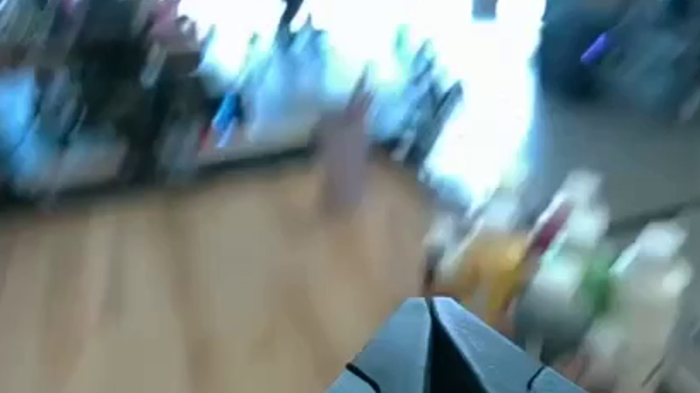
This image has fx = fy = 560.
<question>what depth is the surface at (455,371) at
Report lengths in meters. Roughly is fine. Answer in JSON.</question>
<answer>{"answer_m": 0.08}</answer>
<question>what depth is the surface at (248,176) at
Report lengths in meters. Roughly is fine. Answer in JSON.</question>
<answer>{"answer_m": 0.86}</answer>
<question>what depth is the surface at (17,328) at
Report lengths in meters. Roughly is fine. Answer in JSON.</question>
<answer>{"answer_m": 0.56}</answer>
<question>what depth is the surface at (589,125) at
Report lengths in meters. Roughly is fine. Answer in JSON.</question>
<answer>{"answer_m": 3.16}</answer>
